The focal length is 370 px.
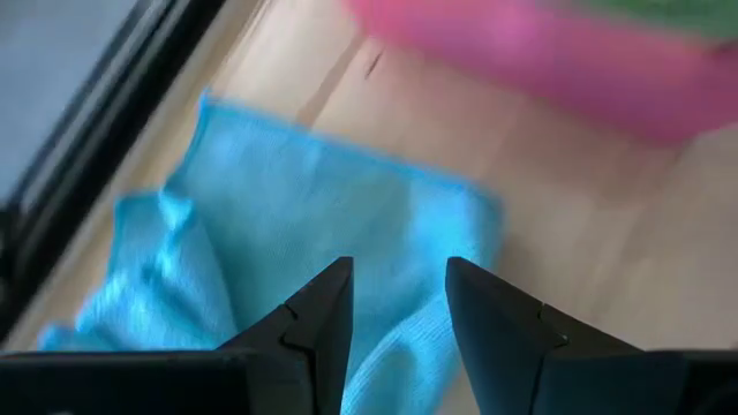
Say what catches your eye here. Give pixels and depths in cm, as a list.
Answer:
- blue towel (288,259): 17.6 cm

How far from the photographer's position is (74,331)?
191 millimetres

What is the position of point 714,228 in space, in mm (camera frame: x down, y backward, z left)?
(7, -144, -134)

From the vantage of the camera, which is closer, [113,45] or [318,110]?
[318,110]

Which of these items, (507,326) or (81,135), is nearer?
(507,326)

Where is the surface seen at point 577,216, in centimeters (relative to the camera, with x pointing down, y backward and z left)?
(0.2, -15.6, -8.7)

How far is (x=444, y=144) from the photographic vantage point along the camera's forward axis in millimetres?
176

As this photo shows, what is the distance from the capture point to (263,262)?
7.04 inches

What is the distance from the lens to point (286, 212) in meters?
0.18

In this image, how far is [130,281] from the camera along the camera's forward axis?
7.29 inches

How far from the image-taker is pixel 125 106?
0.21 meters

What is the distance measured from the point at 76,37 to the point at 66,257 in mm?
142

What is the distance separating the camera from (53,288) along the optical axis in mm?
218

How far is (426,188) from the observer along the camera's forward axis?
0.17 meters

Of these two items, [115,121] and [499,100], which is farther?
[115,121]

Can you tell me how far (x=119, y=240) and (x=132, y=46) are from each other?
4.50 inches

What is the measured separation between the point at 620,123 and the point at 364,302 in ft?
0.43

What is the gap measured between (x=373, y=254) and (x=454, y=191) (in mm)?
46
